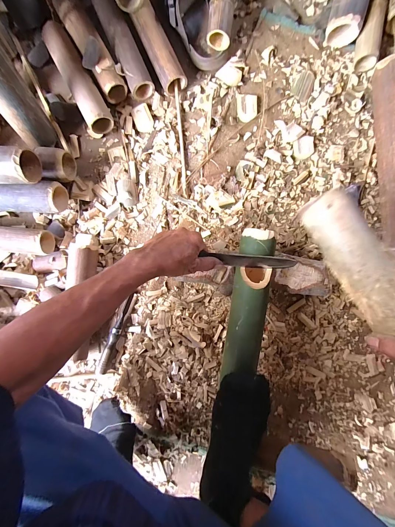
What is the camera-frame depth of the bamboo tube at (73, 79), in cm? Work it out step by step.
Edge pixels: (49, 21), (105, 134)
True size parallel to the image plane ≈ 28.5 cm
Size in pixels = √((105 − 49)² + (134 − 21)²) = 126 px
Focal length ≈ 230 px
Distance from the camera = focal length × true size ÷ size in pixels = 230 × 28.5 ÷ 126 = 52.0 cm
